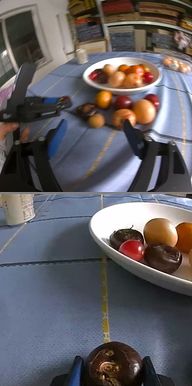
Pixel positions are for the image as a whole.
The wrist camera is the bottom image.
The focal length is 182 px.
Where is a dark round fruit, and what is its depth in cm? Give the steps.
Location: (112, 371)
Endpoints: (86, 358), (141, 385)
Size in the image = sqrt((141 - 86)**2 + (385 - 358)**2) = 61 px
Real size ~ 3.8 cm
Depth = focal length * real size / size in the image = 182 * 3.8 / 61 = 11.3 cm
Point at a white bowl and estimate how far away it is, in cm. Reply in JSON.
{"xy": [171, 284], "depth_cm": 14.7}
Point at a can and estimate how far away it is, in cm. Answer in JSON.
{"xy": [18, 202], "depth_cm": 26.0}
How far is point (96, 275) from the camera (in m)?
0.195
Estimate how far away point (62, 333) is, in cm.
14.6
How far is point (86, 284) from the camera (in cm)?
18.5
